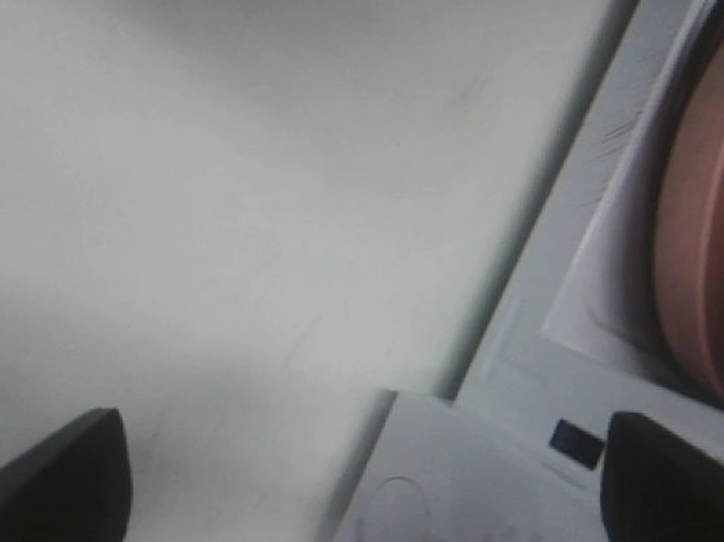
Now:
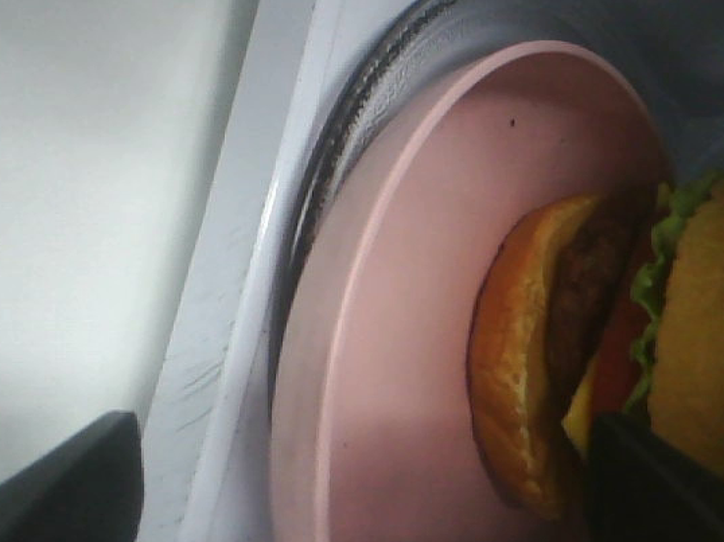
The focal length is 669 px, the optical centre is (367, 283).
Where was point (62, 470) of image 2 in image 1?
on the gripper
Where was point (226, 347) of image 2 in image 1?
[653, 96]
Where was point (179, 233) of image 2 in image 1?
[592, 49]
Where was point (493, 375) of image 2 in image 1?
out of view
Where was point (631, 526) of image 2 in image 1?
on the gripper
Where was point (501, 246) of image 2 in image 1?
out of view
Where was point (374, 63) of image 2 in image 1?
out of view
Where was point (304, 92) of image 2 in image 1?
out of view
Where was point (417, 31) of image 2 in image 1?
out of view
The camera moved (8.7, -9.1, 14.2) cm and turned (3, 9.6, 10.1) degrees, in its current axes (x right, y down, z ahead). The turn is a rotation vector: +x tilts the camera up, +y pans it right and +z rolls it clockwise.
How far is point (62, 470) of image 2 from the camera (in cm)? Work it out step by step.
In image 1: it moves with the camera, so can't triangulate
Depth by eye ~ 9.2 cm
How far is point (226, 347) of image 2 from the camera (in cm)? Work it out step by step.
In image 1: (653, 96)
Lens distortion: small
With the camera's turn undone = (653, 96) rotated by (-3, -9.6, -10.1) degrees = (495, 107)
Shift in x = 495 - 226 = 269 px
Pixels from centre = 495 - 367 = 128 px
Depth = (focal length * move right - pixels from centre * move ahead) / shift = (669 * 8.7 - 128 * 14.2) / 269 = (5820.3 - 1817.6) / 269 = 4002.7 / 269 = 14.9 cm
